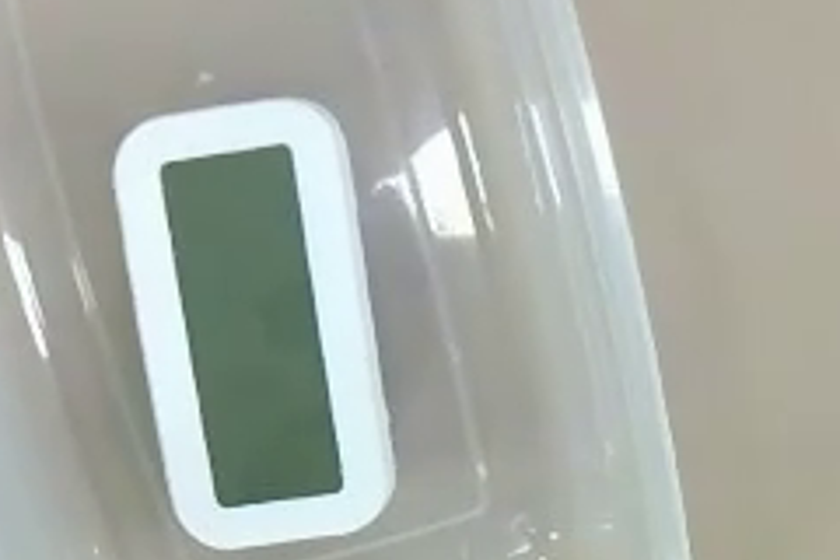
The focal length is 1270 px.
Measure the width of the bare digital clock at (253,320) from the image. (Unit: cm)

7.1 centimetres.

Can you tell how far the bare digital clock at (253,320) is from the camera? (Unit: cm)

37.8 centimetres.

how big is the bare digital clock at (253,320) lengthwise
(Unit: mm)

136 millimetres.

